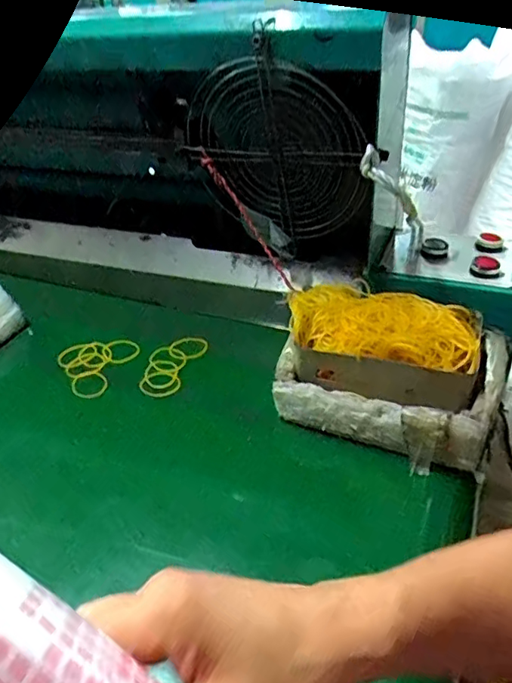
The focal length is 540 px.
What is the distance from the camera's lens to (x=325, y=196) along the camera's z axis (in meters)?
0.544

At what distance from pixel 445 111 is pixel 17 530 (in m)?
1.519

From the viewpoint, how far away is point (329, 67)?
447mm

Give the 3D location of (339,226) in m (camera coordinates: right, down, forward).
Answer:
(0.087, -0.120, 0.565)

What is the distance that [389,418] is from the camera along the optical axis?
1.564 feet

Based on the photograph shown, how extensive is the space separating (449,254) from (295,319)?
0.191m

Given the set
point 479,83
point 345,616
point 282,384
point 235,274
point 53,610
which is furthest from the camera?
point 479,83

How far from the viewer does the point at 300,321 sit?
533 millimetres

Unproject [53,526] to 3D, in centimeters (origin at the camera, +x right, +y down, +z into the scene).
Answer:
(-16.6, 15.2, 44.4)

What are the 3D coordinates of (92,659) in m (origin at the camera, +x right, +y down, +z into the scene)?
(-0.047, 0.092, 0.156)

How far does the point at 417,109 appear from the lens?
157.8 centimetres

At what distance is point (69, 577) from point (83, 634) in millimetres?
285

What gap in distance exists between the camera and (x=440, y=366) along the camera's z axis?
0.475 meters

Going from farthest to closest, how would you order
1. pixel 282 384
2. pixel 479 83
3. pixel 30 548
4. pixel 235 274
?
pixel 479 83, pixel 235 274, pixel 282 384, pixel 30 548

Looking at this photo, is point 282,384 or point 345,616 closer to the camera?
point 345,616

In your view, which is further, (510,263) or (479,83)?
(479,83)

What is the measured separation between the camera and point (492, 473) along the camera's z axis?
29.21 inches

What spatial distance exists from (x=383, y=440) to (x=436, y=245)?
0.232m

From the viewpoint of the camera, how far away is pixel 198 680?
197 millimetres

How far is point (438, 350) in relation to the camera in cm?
48.1

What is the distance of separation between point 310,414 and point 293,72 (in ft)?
1.004

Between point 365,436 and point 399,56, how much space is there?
37.8cm
